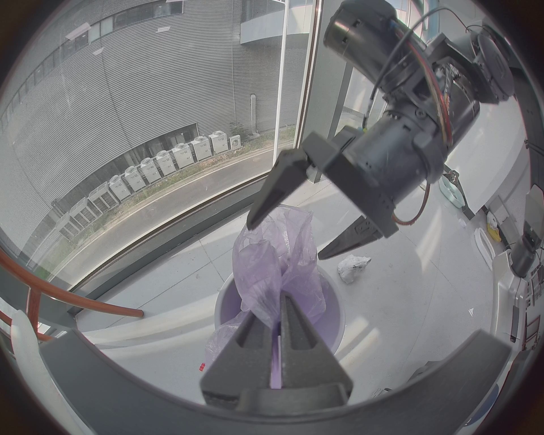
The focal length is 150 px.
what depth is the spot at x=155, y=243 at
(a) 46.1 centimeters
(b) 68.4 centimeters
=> a
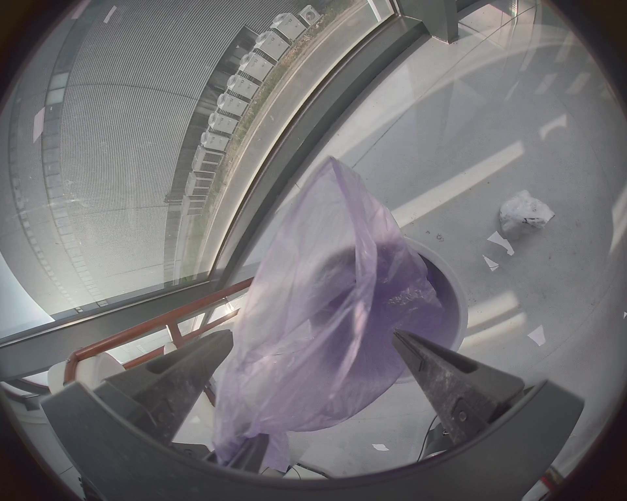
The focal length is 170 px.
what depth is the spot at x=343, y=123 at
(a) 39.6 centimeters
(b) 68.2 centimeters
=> a
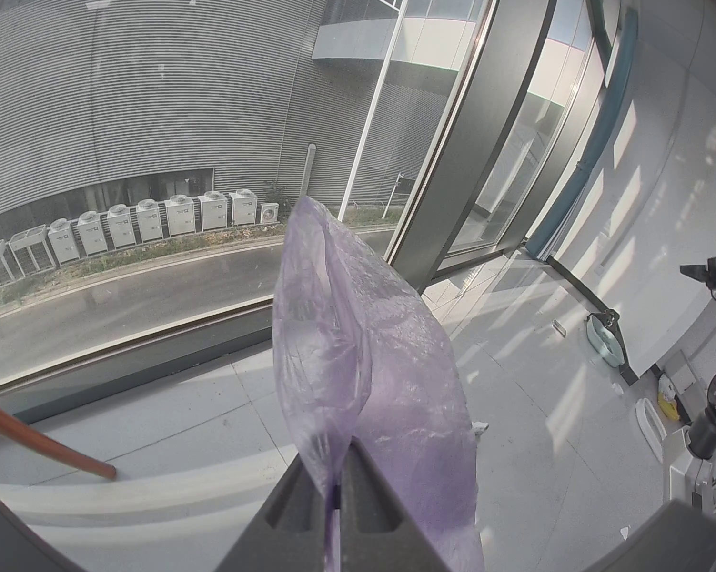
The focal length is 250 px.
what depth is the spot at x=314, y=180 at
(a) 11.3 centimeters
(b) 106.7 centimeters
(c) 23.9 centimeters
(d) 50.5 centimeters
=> d
